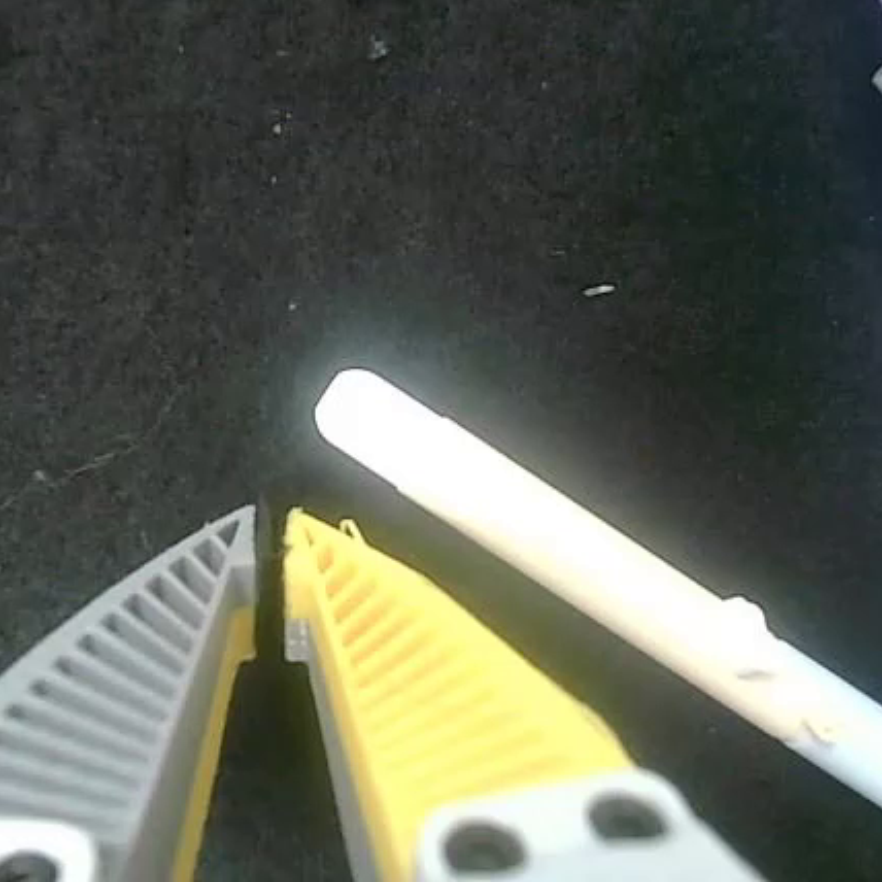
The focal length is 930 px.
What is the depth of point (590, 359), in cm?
14.4
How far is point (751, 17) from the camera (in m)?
0.150
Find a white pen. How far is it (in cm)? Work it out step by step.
Location: (598, 584)
Opposite edges: (667, 666), (715, 594)
Size in pixels = √((715 − 667)² + (666 − 594)²) = 87 px
Actual size ≈ 1.2 cm
Depth = focal length × actual size / size in pixels = 930 × 1.2 / 87 = 12.8 cm
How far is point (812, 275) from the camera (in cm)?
14.8
